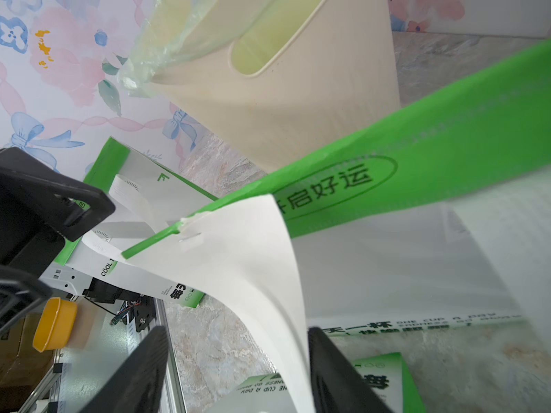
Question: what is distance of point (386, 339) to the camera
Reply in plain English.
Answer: The range from the camera to point (386, 339) is 286 mm.

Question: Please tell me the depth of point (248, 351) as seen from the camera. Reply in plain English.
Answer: Point (248, 351) appears at a camera distance of 367 mm.

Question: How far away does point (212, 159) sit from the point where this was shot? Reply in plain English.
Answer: Point (212, 159) sits 633 mm from the camera.

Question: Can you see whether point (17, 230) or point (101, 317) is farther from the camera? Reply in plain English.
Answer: Seen from the camera, of point (17, 230) and point (101, 317) the further one is point (101, 317).

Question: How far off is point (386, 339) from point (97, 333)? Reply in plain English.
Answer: A string stretched from point (97, 333) to point (386, 339) would measure 779 mm.

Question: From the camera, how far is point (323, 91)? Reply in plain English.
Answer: The image puts point (323, 91) at a depth of 225 mm.

